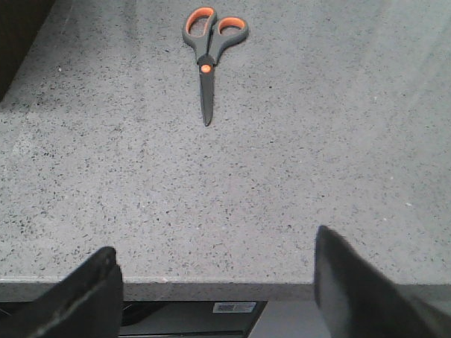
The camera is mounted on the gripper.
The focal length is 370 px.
<question>In the end effector's frame, what is the left/right and up/down move toward the scissors at column 209, row 45? Measure in centimeters. A rough figure will do.</question>
<answer>1 cm left, 6 cm up.</answer>
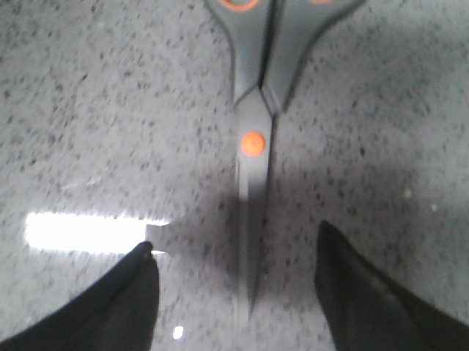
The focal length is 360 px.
<question>In the end effector's frame, what is the left/right and up/down move toward the scissors at column 271, row 33? Measure in centimeters. A rough figure will do.</question>
<answer>1 cm right, 7 cm up.</answer>
